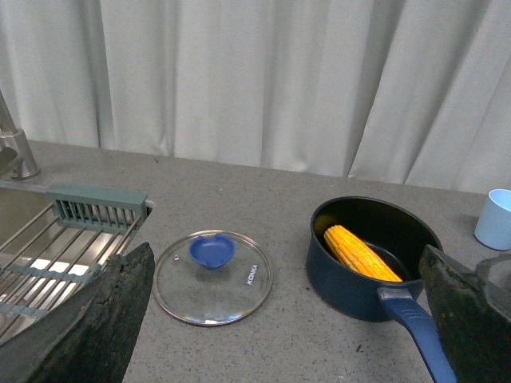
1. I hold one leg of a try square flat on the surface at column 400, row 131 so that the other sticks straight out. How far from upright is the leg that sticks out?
Approx. 87°.
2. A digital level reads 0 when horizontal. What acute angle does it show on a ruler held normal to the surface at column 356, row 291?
Approx. 5°.
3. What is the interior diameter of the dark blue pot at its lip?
Approx. 15.7 centimeters.
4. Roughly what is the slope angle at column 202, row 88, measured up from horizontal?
Approx. 88°.
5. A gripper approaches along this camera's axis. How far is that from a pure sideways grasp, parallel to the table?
Approx. 33°.
